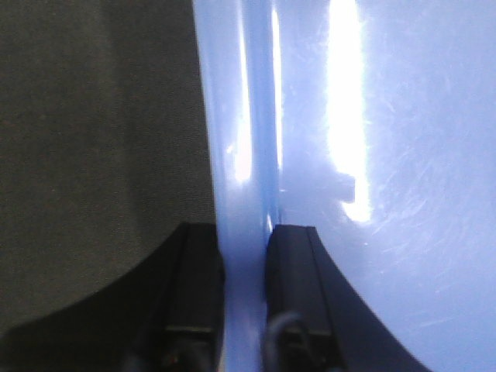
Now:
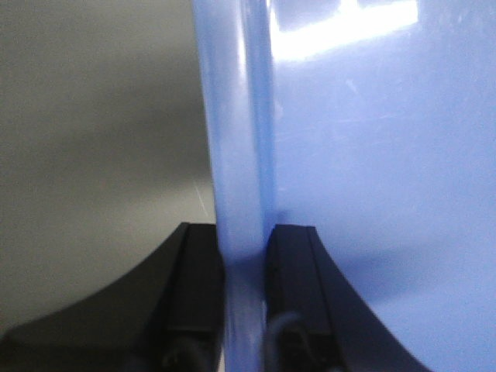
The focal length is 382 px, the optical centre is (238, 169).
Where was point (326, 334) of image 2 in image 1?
on the gripper
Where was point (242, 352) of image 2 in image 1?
moved
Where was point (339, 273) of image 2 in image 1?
on the gripper
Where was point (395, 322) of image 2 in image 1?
[486, 322]
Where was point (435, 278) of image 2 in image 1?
out of view
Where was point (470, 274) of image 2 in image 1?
out of view
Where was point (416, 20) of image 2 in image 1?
out of view
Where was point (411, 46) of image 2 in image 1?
out of view
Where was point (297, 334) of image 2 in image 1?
on the gripper
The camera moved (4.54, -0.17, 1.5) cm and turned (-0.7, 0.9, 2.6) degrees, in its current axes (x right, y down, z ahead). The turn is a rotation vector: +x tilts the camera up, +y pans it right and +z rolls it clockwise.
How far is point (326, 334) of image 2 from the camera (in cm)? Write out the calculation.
In image 1: it moves with the camera, so can't triangulate
Estimated depth: about 6.7 cm
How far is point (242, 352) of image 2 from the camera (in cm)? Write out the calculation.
In image 1: it moved, so can't triangulate
Estimated depth: about 10.6 cm
